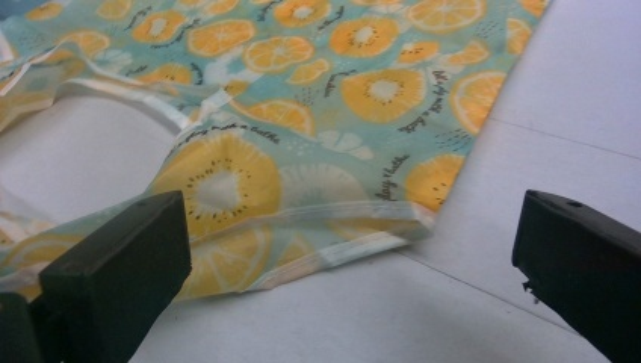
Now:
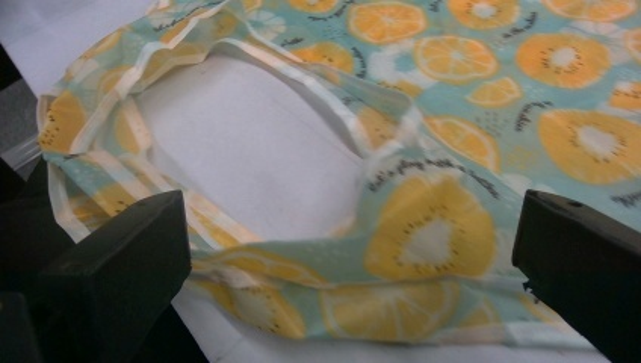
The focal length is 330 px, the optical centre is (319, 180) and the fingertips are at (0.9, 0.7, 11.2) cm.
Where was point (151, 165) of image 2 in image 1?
out of view
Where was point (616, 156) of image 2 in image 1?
[396, 97]
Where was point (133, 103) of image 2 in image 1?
out of view
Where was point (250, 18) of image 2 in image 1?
[97, 59]
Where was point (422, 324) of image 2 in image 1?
[243, 271]
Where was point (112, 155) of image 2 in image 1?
out of view
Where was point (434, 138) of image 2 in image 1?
[237, 113]
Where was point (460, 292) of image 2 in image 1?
[273, 234]
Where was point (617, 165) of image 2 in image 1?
[397, 103]
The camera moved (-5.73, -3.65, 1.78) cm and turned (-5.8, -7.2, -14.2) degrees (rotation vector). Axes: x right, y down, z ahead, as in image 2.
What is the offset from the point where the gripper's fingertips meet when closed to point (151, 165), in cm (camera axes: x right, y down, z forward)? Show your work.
Match in image 1: out of view, so can't triangulate
Depth by eye ≈ 16.9 cm
Right of the camera = (x - centre x) × depth / focal length = (151 - 319) × 16.9 / 330 = -8.6 cm
Down from the camera = (y - centre y) × depth / focal length = (165 - 180) × 16.9 / 330 = -0.8 cm
From the fingertips = (right, down, depth) - fingertips = (-8.6, -0.8, 16.9) - (0.9, 0.7, 11.2) = (-9.5, -1.5, 5.7) cm
Would closing now pinch that exact spot? no
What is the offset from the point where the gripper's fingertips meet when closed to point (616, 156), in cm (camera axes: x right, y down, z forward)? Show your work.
Match in image 1: (396, 97)
Lens distortion: small
Corrected for the turn = (396, 97) rotated by (5.8, 7.2, 14.2) degrees = (468, 85)
Shift in x = 468 - 616 = -148 px
Pixels from centre = 468 - 319 = 149 px
Depth = (focal length × move right - pixels from centre × move ahead) / shift = (330 × (-5.73) - 149 × 1.78) / (-148) = (-1890.9 - 265.22) / (-148) = -2156.12 / (-148) = 14.6 cm
Right of the camera ≈ 13.3 cm
Down from the camera ≈ -1.1 cm
From the fingertips = (right, down, depth) - fingertips = (13.3, -1.1, 14.6) - (0.9, 0.7, 11.2) = (12.4, -1.8, 3.4) cm
Would closing now pinch that exact spot? no
